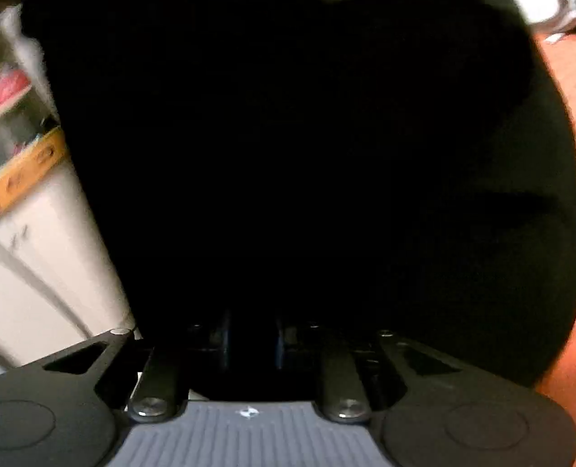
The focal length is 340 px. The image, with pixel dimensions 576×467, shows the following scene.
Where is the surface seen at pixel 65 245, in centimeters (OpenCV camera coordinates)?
(-89.2, 5.1, 114.9)

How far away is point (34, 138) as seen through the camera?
1058mm

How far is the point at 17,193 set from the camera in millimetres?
953

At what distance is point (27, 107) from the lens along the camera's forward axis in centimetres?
101.8

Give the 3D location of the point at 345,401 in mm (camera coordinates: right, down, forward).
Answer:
(12, 32, 58)

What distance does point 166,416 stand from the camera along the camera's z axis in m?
0.050

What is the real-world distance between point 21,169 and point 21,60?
1.558ft

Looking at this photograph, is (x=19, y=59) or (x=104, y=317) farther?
(x=104, y=317)

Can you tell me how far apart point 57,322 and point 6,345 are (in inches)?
10.17

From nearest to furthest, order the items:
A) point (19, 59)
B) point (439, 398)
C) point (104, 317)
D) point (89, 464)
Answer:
1. point (89, 464)
2. point (439, 398)
3. point (19, 59)
4. point (104, 317)

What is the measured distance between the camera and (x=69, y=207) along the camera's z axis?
115.8cm

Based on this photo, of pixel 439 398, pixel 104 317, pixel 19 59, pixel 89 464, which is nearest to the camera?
pixel 89 464

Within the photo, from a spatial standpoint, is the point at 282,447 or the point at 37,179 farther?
the point at 37,179

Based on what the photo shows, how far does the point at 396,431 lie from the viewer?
49mm

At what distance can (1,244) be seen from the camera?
930 mm

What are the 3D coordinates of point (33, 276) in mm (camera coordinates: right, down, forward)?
(-982, 175, 1036)

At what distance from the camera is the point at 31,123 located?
1042 millimetres

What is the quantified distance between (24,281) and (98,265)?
1.159ft

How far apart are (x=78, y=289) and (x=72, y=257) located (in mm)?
143

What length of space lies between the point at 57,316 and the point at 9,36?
3.934 feet

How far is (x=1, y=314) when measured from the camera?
92.3 cm

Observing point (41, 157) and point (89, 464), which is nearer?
point (89, 464)

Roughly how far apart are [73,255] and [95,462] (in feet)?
4.698
